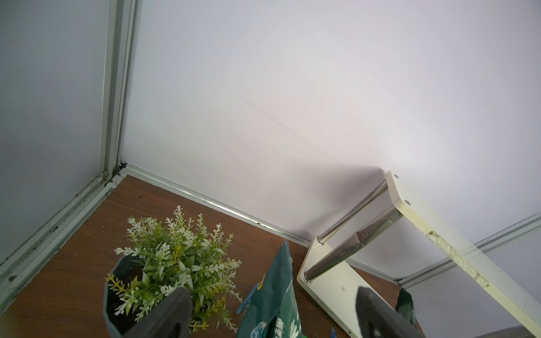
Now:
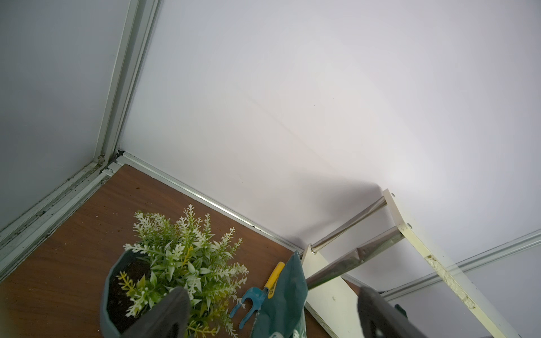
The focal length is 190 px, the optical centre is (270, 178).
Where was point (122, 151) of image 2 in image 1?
[124, 163]
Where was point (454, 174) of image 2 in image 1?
[461, 147]
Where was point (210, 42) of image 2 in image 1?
[189, 46]
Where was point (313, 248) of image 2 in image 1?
[320, 239]
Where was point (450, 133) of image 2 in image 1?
[451, 104]
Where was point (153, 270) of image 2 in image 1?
[145, 271]
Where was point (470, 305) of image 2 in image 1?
[483, 283]
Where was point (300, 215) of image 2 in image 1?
[303, 207]
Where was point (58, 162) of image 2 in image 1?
[62, 180]
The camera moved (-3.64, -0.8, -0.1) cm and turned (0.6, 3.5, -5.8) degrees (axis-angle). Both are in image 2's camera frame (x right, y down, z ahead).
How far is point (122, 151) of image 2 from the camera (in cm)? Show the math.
Match in image 1: (124, 163)
Lens distortion: small
Without the rotation = (124, 163) rotated by (-0.6, -3.5, 5.8) degrees = (107, 148)
Shift in x = 107 - 122 = -15 px
Pixels from centre = 107 - 270 = -163 px
Depth = (focal length * move right - pixels from centre * move ahead) / shift = (190 * (-3.64) - (-163) * (-0.1)) / (-15) = (-691.6 - 16.3) / (-15) = -707.9 / (-15) = 47.2 cm
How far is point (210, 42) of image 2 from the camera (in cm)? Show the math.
Match in image 1: (189, 46)
Lens distortion: small, but non-square pixels can throw off triangulation
Estimated depth ≈ 33.7 cm
